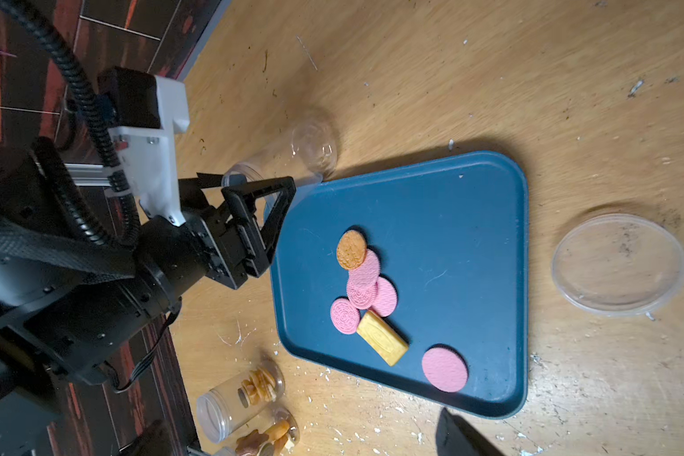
If the camera were pointing due north, would the tan round be east or west of the upended jar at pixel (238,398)?
East.

Were the tan round and the upended jar swapped, would the camera then see the tan round to the right or left of the upended jar?
Left.

